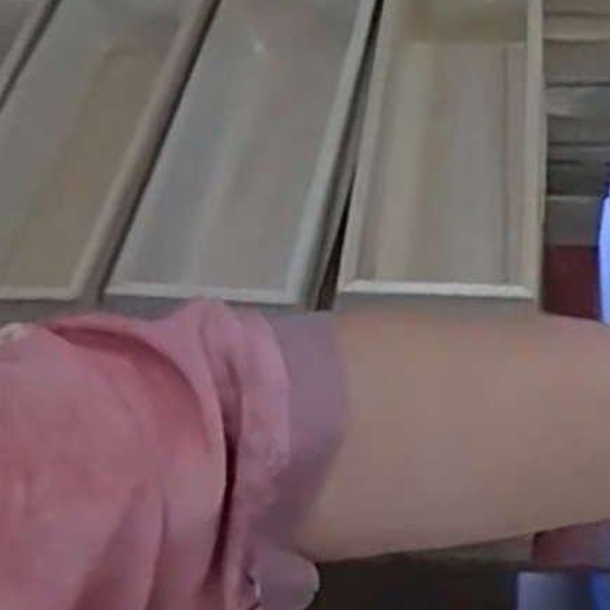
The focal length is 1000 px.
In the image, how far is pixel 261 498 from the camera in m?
0.295

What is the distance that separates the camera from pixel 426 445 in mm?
303

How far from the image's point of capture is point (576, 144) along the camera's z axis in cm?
79.2

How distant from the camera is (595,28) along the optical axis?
0.712 m

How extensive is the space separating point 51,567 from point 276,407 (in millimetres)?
81

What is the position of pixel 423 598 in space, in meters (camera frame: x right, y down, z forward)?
(0.126, 0.314, 1.045)

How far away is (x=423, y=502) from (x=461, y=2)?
0.448m

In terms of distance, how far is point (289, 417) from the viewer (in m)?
0.294

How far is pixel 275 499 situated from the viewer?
0.298 meters

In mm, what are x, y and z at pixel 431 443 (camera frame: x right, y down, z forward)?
(39, 43, 302)

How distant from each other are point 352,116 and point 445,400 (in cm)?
33.0

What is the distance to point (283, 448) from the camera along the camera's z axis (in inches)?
11.41

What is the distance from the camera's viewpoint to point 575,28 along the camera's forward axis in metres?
0.713

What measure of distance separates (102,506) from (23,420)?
0.028 metres

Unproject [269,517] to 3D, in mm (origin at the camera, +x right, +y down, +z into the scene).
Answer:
(-10, 65, 303)

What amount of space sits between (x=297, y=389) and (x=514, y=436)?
0.068 m

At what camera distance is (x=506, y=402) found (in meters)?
0.298

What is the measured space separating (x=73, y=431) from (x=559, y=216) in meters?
0.677
